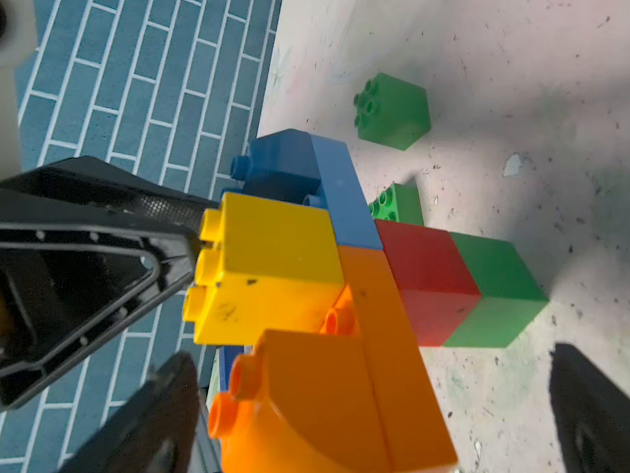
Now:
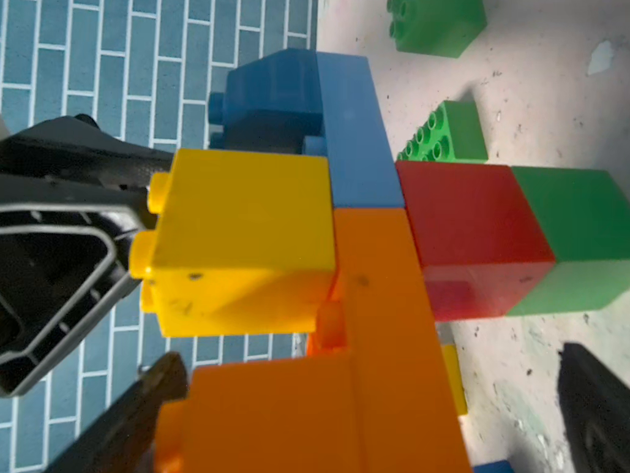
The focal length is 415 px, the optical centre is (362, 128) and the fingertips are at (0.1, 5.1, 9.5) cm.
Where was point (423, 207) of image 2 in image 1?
[395, 251]
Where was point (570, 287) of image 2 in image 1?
[488, 323]
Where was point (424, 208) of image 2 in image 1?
[396, 251]
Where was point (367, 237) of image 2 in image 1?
[362, 265]
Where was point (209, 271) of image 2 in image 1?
[262, 278]
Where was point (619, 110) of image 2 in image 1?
[523, 203]
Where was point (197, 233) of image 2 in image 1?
[252, 251]
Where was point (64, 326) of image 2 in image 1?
[84, 340]
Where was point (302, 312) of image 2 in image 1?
[310, 320]
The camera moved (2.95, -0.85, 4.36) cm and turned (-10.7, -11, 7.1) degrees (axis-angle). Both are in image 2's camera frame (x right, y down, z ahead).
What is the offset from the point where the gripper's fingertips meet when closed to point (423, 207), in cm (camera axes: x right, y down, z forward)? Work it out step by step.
Same point in image 1: (395, 251)
Lens distortion: small
Corrected for the turn = (395, 251) rotated by (10.7, 11, -7.1) degrees = (485, 163)
Disparity in x = 485 - 423 = 62 px
Pixels from centre = 485 - 362 = 123 px
Depth = (focal length * move right - pixels from centre * move ahead) / disparity = (415 * 2.95 - 123 * 4.36) / 62 = (1224.25 - 536.28) / 62 = 687.97 / 62 = 11.1 cm
Right of the camera = (x - centre x) * depth / focal length = (423 - 362) * 11.1 / 415 = 1.6 cm
Down from the camera = (y - centre y) * depth / focal length = (207 - 128) * 11.1 / 415 = 2.1 cm
Offset = (right, down, depth) - fingertips = (1.6, 2.1, 11.1) - (0.1, 5.1, 9.5) = (1.5, -3.0, 1.6) cm
Between the fingers? no
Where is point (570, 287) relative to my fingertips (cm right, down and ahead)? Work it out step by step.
Same point in image 1: (488, 323)
Lens distortion: small, but non-square pixels can throw off triangulation
Estimated depth: about 12.1 cm
Right of the camera: about 6.1 cm
Down from the camera: about 4.3 cm
Offset = (right, down, depth) - fingertips = (6.1, 4.3, 12.1) - (0.1, 5.1, 9.5) = (6.0, -0.8, 2.6) cm
Between the fingers? no
